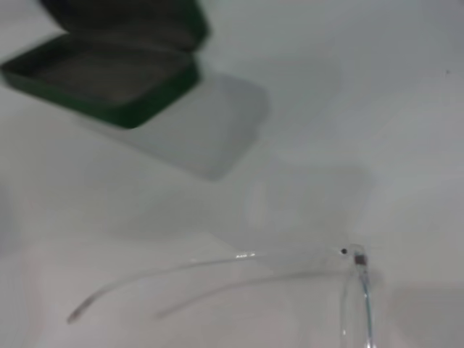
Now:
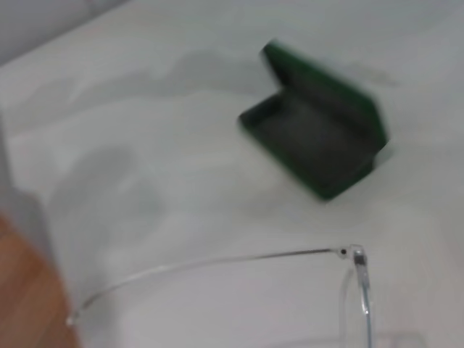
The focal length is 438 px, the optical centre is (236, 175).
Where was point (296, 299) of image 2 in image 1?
out of view
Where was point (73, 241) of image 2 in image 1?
out of view
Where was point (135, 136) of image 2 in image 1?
[36, 167]
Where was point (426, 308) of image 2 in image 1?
out of view
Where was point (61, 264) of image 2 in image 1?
out of view
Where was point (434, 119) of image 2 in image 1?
[443, 242]
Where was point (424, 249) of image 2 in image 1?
out of view
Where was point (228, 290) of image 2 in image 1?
out of view
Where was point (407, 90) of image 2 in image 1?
[414, 178]
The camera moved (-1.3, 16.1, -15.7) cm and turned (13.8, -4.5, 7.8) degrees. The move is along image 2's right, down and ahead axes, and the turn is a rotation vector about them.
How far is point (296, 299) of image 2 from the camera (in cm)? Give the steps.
In image 1: out of view, so can't triangulate
Depth by eye ≈ 35.3 cm
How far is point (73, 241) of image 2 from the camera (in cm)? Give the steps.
In image 1: out of view, so can't triangulate
Depth by eye ≈ 45.3 cm
